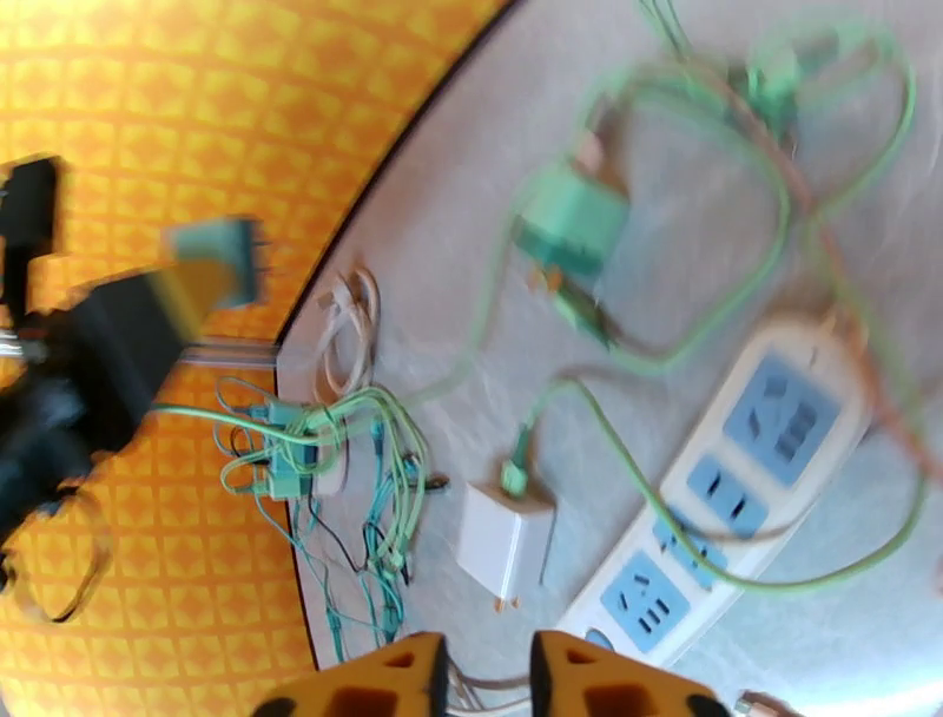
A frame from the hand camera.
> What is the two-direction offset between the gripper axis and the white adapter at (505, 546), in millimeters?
6 to the right, 101 down
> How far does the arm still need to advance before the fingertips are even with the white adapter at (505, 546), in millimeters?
124
